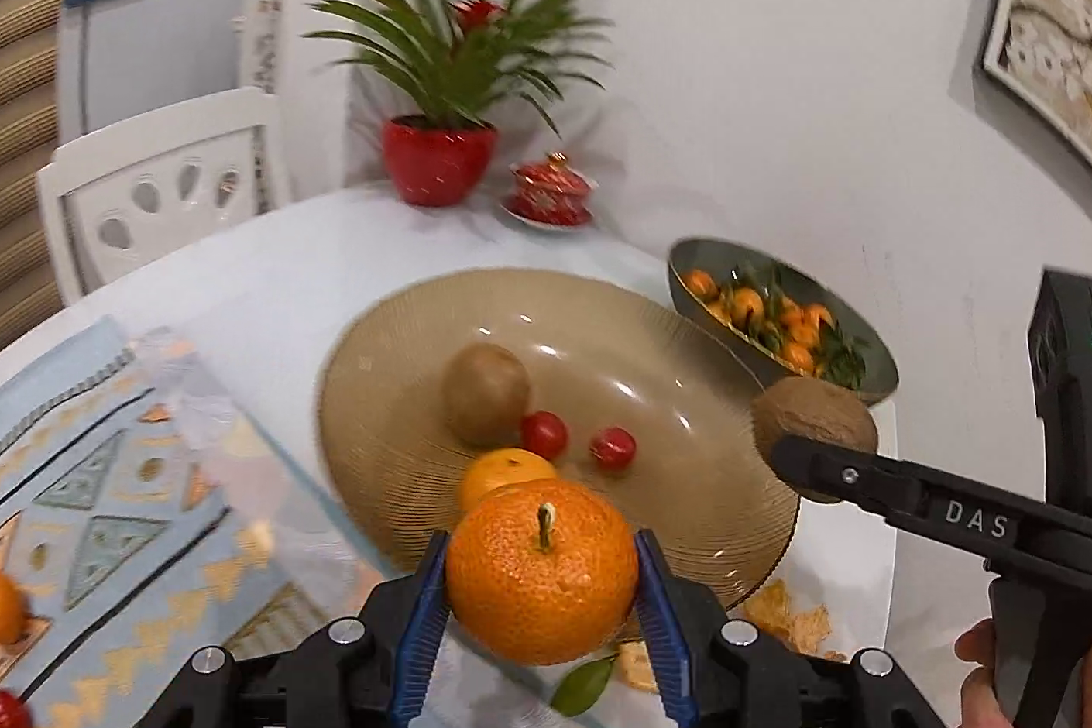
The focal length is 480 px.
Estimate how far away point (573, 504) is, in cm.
10.6
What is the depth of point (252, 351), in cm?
33.0
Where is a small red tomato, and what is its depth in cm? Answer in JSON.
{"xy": [546, 436], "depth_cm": 29.7}
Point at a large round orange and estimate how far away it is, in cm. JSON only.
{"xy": [541, 565], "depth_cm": 9.5}
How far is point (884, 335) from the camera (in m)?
0.482
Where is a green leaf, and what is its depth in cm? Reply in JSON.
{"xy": [585, 681], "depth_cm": 21.2}
